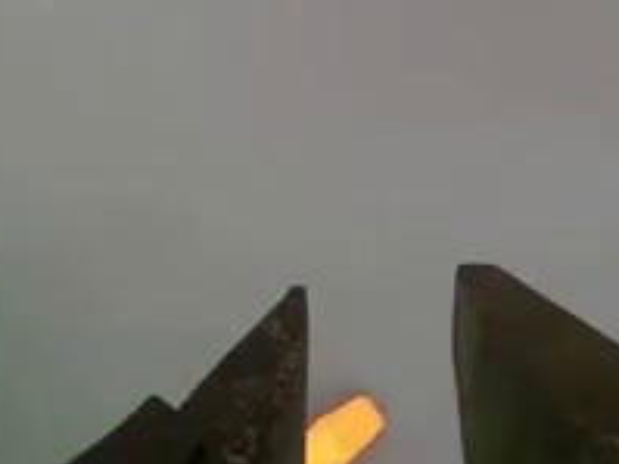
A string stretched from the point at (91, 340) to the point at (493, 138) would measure 0.11m.
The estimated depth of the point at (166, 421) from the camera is 0.07m.
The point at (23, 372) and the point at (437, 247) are 0.10m apart.
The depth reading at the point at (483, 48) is 0.24m.
